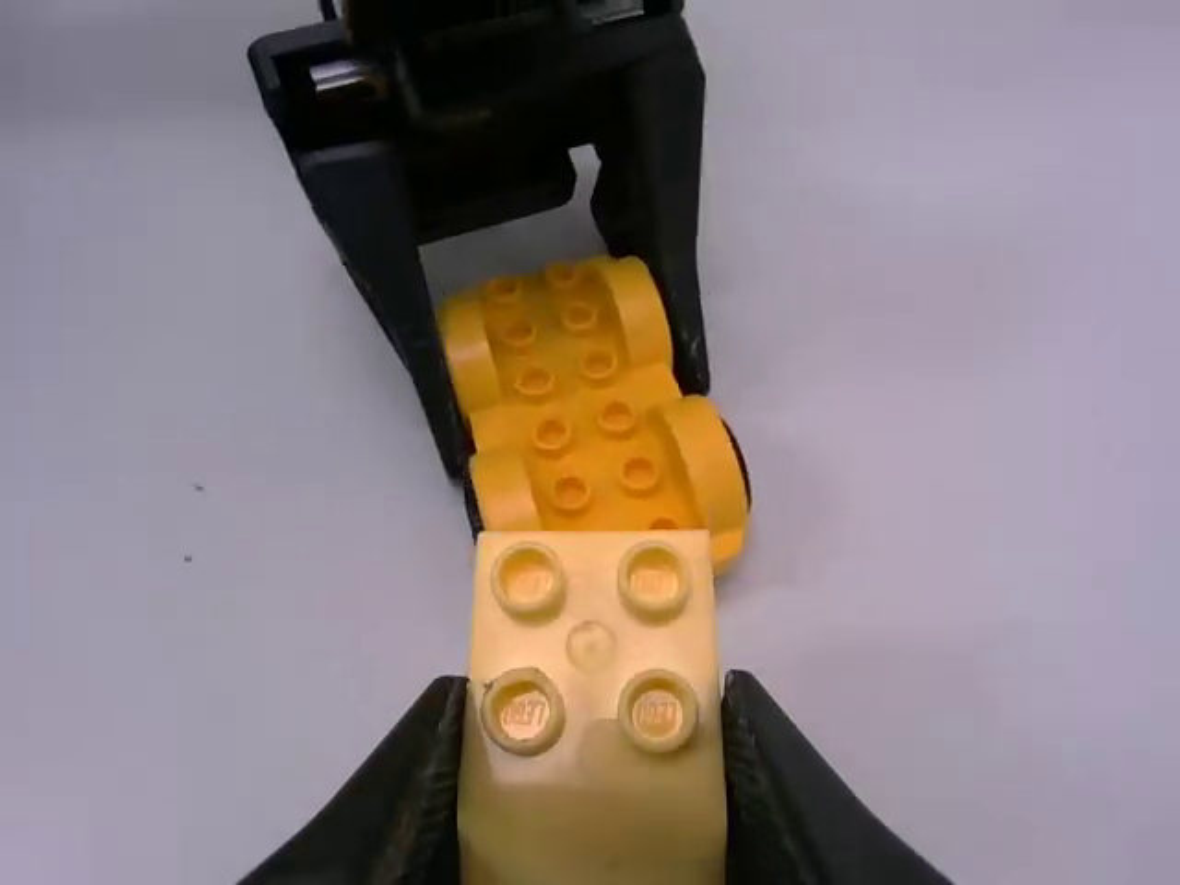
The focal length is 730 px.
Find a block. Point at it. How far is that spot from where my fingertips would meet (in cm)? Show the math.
Where the fingertips would meet: pixel (597, 716), depth ≈ 9.5 cm
Block: pixel (592, 782), depth ≈ 8.3 cm
Ahead = object depth - fingertip depth = 8.3 - 9.5 = -1.2 cm
Right of the fingertips ≈ -0.1 cm
Down from the fingertips ≈ 0.3 cm
Straight-line distance = √(ahead² + right² + down²) = √((-1.2)² + (-0.1)² + 0.3²) = 1.2 cm
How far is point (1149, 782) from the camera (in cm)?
14.4
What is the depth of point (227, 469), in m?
0.19
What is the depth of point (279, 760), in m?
0.15
